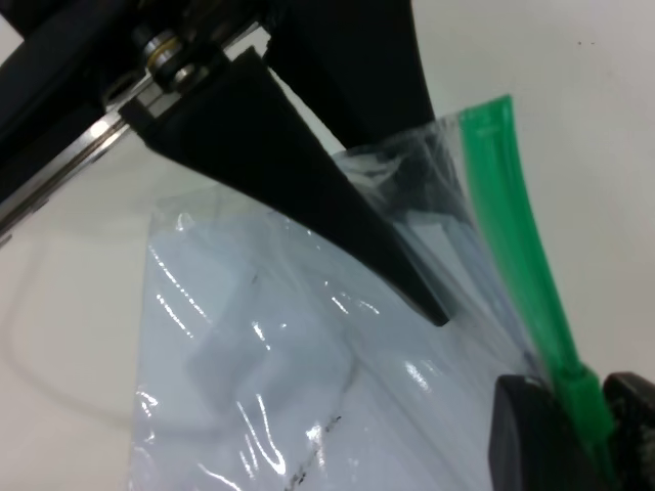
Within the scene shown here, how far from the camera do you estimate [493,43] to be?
0.303 metres

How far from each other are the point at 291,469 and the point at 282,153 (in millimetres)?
168

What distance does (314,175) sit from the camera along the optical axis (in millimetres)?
123

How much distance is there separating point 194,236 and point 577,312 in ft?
0.547

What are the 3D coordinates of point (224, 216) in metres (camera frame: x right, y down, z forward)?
(-0.045, -0.016, 0.288)

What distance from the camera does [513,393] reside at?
0.115 metres

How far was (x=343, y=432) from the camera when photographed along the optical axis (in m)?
0.251

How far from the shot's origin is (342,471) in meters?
0.245

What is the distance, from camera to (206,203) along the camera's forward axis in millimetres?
292

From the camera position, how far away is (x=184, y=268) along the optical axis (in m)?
0.286

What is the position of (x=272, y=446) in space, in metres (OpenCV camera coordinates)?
(-0.020, 0.080, 0.254)

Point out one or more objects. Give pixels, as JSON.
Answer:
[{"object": "green zipper", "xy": [512, 224]}, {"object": "bag", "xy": [430, 164]}, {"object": "green slider", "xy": [585, 394]}]

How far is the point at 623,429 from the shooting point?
0.118 m

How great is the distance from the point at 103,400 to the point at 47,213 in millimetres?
99

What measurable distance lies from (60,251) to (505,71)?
0.222m
